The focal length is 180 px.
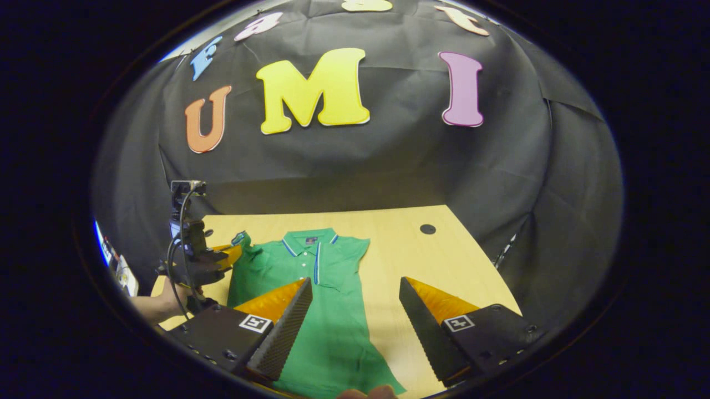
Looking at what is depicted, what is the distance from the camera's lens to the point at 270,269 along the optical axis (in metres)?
0.396

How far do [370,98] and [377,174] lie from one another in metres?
0.271

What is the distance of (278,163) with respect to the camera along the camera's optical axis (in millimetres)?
531

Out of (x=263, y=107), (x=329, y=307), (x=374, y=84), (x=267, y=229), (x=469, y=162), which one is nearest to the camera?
(x=329, y=307)

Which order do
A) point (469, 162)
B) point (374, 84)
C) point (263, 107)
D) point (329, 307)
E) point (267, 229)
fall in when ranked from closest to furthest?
point (329, 307), point (374, 84), point (263, 107), point (469, 162), point (267, 229)

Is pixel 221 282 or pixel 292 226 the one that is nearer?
pixel 221 282

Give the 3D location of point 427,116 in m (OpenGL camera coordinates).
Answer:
(0.207, 0.289, -0.426)

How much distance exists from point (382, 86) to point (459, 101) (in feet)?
0.761

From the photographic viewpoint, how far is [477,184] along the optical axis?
0.542m

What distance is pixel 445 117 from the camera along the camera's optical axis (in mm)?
415

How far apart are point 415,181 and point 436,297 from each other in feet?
1.723

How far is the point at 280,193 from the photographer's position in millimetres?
597

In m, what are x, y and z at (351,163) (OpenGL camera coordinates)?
(-0.014, 0.141, -0.528)

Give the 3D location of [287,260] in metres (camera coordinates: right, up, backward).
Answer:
(-0.187, -0.173, -0.441)

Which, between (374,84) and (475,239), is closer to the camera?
(374,84)

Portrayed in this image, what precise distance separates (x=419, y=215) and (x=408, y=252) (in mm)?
209

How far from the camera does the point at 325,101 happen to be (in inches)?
16.87

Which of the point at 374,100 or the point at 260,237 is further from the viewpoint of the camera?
the point at 260,237

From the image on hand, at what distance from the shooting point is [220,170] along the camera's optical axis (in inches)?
21.33

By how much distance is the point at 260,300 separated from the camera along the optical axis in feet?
0.317

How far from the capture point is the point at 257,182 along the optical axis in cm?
56.7

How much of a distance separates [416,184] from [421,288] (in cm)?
52.0

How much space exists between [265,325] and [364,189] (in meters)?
0.552
